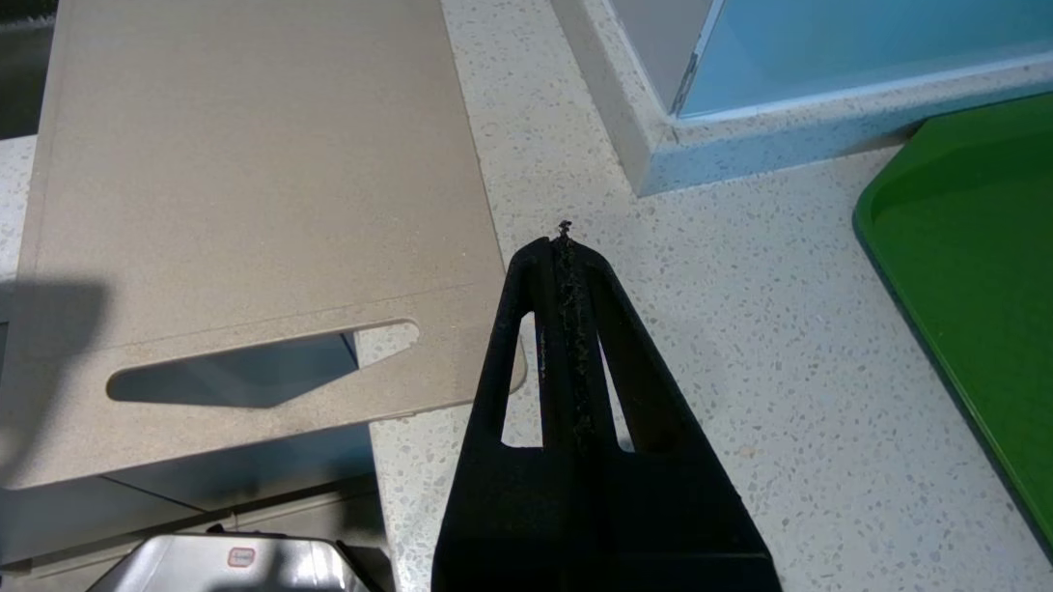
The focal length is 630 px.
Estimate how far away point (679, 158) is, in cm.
33.4
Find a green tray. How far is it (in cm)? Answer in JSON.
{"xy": [1017, 298], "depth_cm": 33.7}
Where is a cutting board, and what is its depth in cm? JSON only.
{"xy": [256, 172], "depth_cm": 33.9}
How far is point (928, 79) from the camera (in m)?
0.36
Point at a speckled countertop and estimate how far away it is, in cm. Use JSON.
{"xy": [746, 338], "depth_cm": 31.9}
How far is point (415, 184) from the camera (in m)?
0.33
